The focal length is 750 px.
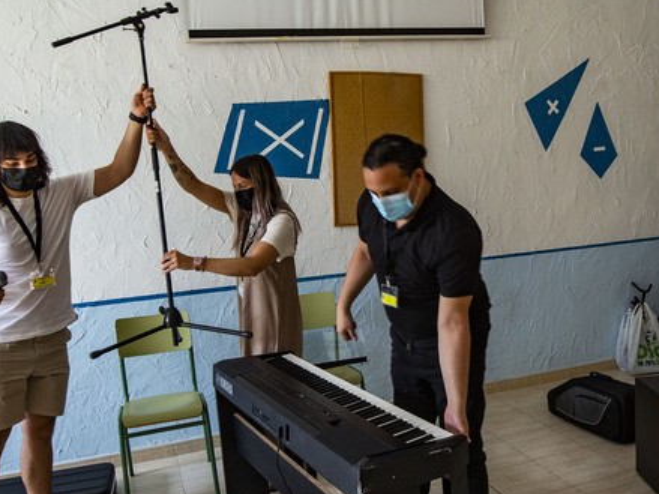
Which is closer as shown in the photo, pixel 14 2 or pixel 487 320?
pixel 487 320

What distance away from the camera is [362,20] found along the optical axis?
160 inches

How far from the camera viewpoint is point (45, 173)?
109 inches

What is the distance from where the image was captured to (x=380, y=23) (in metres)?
4.11

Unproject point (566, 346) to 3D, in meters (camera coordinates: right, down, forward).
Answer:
(1.53, 0.64, 4.67)

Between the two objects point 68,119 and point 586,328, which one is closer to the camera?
point 68,119

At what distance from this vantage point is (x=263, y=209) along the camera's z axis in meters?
3.02

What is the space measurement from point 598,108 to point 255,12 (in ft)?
7.33

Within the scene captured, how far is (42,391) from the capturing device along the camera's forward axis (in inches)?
116

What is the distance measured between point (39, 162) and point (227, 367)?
3.23 feet

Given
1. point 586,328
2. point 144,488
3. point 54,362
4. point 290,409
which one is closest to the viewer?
point 290,409

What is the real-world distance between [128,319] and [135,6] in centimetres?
152

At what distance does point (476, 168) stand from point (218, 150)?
151cm

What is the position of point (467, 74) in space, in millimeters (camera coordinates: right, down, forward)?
(811, -999, 4303)

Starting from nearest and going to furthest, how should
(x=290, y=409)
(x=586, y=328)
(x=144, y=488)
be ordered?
(x=290, y=409)
(x=144, y=488)
(x=586, y=328)

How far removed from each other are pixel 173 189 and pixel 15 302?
119cm

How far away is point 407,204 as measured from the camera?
227cm

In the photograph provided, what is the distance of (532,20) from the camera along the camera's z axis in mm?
4428

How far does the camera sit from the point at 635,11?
4.67 m

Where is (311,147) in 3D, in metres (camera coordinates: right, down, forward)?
(-0.09, -0.53, 4.04)

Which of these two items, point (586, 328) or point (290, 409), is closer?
point (290, 409)

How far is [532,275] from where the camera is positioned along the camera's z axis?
4537mm

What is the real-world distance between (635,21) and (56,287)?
382 cm
